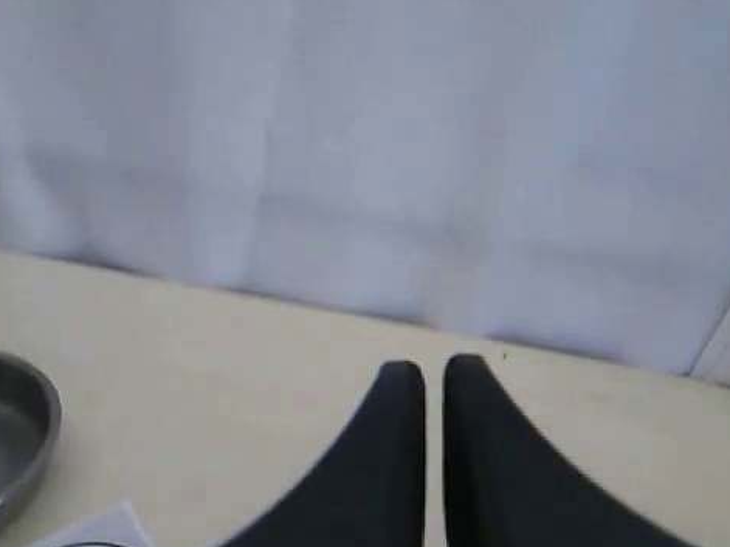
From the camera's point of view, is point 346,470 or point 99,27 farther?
point 99,27

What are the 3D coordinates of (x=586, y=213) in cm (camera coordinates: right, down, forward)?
(20.6, -5.6, 70.1)

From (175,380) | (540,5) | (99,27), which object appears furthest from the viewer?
(175,380)

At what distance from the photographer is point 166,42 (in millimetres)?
651

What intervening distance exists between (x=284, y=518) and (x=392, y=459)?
0.016 meters

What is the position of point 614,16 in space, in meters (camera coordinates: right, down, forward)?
(0.199, -0.205, 0.594)

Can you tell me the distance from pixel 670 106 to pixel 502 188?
15.9 cm

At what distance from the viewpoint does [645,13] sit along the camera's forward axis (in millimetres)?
590

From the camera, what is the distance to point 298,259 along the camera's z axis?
0.771m

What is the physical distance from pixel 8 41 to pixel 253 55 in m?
0.211

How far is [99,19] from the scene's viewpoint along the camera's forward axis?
0.646 m

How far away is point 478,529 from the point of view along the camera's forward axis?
0.247 feet

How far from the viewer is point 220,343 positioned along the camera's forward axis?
74.1 cm

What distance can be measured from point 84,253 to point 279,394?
26.7 centimetres

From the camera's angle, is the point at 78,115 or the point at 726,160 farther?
the point at 78,115

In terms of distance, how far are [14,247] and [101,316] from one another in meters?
0.138

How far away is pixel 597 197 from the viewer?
2.264 ft

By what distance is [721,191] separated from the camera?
0.673 m

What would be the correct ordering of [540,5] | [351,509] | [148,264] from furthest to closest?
[148,264]
[540,5]
[351,509]

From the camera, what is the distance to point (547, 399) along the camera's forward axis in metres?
0.738

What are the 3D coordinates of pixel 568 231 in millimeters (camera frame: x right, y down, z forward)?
(193, -40, 715)

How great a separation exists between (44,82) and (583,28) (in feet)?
1.534

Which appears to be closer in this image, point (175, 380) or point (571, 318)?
point (175, 380)
